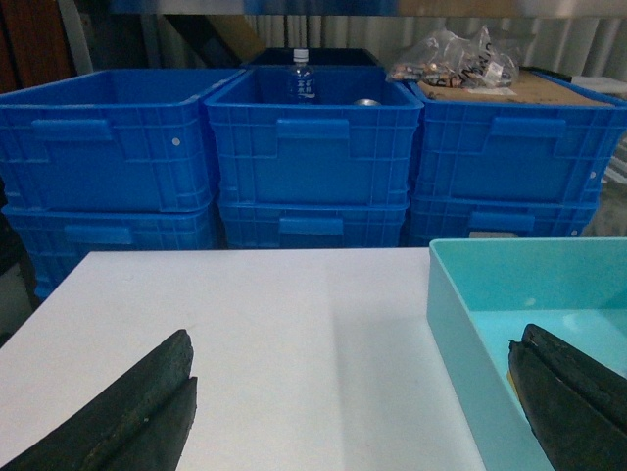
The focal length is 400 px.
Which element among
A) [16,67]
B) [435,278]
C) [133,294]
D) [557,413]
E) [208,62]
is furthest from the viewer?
[208,62]

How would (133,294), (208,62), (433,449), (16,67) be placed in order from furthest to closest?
1. (208,62)
2. (16,67)
3. (133,294)
4. (433,449)

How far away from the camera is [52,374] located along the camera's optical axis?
401 millimetres

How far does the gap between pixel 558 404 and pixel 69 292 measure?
1.897 feet

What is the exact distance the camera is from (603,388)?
75 millimetres

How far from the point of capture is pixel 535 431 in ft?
0.318

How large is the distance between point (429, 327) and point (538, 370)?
15.12 inches

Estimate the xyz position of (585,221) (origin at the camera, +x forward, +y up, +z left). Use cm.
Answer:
(66.4, 4.3, -44.3)

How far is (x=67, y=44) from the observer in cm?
87.6

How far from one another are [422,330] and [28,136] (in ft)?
1.889

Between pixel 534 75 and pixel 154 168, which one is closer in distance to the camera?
pixel 154 168

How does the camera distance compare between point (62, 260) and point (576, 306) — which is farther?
point (62, 260)

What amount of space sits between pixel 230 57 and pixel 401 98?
85.4 cm

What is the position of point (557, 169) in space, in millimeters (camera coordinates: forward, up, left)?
(624, 123, -373)

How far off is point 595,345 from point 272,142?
0.475 meters

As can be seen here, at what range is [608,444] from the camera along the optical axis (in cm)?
7.2

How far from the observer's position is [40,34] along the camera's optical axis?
2.676 ft

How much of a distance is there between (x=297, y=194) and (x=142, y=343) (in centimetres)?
30.9

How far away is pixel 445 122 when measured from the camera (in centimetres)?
59.7

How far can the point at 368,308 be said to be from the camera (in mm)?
491

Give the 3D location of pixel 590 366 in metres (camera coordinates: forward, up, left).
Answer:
(0.083, -0.025, -0.056)

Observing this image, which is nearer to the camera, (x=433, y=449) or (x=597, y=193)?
(x=433, y=449)

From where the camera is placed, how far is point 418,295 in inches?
20.18
